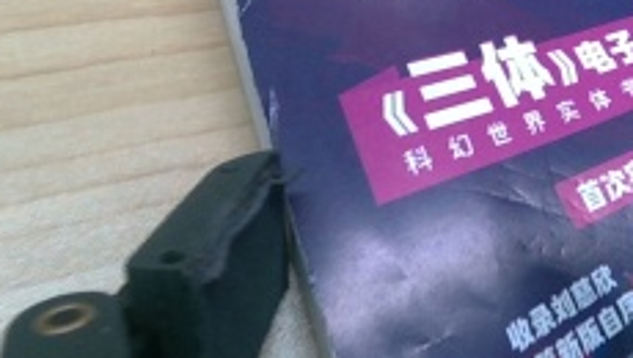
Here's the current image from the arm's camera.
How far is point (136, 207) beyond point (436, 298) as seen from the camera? Approximately 29 mm
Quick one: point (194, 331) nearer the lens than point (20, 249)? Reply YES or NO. YES
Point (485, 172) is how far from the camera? Approximately 97 mm
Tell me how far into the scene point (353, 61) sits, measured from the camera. Approximately 103 mm
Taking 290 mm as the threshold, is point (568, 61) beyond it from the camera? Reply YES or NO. NO
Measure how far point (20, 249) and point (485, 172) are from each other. Approximately 79 mm
